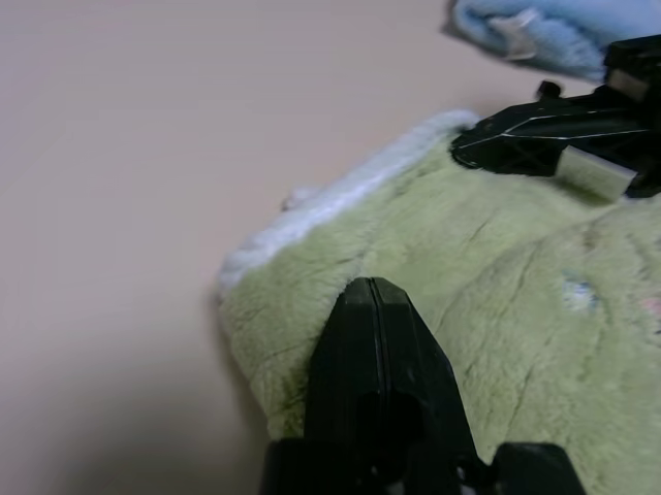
The 3D distance between the spot at (x=16, y=324) and the spot at (x=75, y=224) comes to 4 cm.
The distance from the camera to the spot at (x=341, y=185) is 19 cm.
The estimated depth of the spot at (x=16, y=324) from the camera is 13 cm.
The vector from the spot at (x=191, y=41) to the spot at (x=171, y=235) has a length of 16 cm.
In the real scene, the spot at (x=341, y=185) and the spot at (x=262, y=241) are separated by 5 cm, point to point.
Seen from the camera, the spot at (x=75, y=224) lies at a depth of 16 cm.
